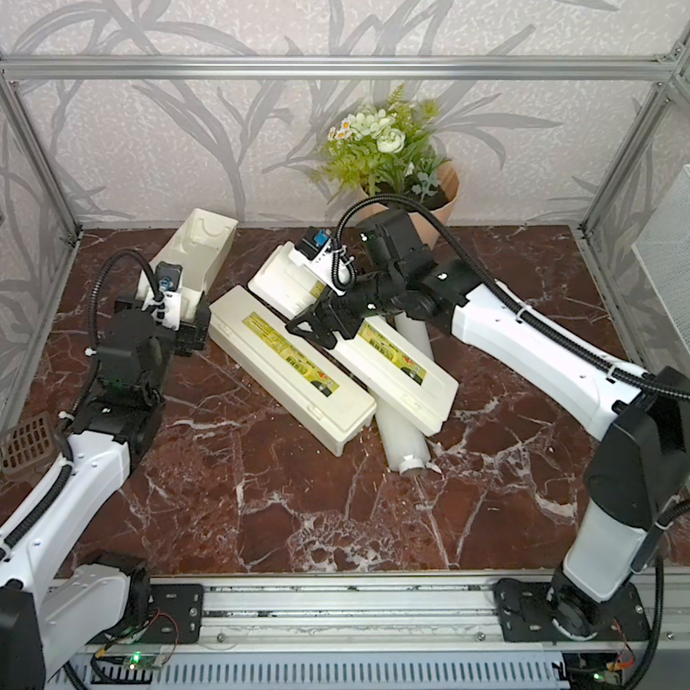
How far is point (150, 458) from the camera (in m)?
0.90
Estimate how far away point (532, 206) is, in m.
1.25
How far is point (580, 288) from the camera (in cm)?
112.7
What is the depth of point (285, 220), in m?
1.25
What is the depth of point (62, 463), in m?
0.52
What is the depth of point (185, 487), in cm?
86.4
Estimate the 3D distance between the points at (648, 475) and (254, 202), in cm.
92.9
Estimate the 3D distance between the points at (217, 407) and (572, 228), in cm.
88.7
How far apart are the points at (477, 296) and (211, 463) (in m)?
0.55
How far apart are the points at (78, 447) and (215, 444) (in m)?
0.38
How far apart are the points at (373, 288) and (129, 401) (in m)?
0.32
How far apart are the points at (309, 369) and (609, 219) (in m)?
0.78
